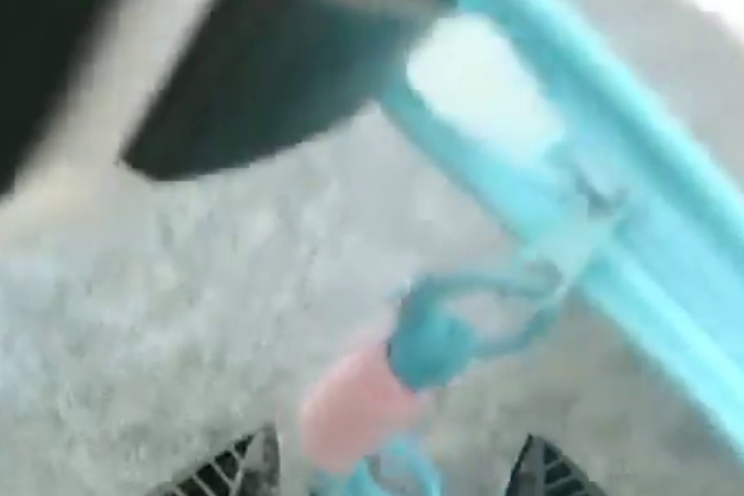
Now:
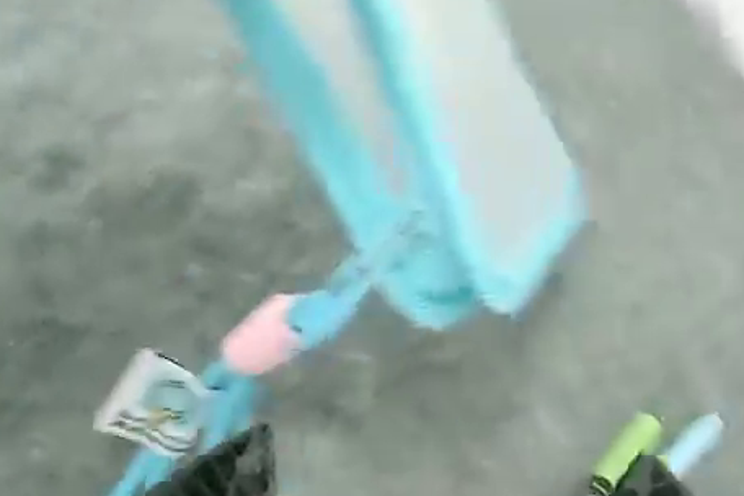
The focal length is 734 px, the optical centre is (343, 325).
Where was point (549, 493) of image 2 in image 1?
out of view
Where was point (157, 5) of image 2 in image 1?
[316, 228]
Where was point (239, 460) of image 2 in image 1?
on the gripper
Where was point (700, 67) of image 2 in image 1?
out of view
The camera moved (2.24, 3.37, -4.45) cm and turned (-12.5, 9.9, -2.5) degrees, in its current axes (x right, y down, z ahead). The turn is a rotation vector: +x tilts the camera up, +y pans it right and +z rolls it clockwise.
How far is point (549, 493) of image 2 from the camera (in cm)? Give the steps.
In image 1: out of view, so can't triangulate
Estimated depth ≈ 29.3 cm
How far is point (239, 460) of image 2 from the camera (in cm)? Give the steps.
In image 1: it moves with the camera, so can't triangulate
Estimated depth ≈ 11.7 cm
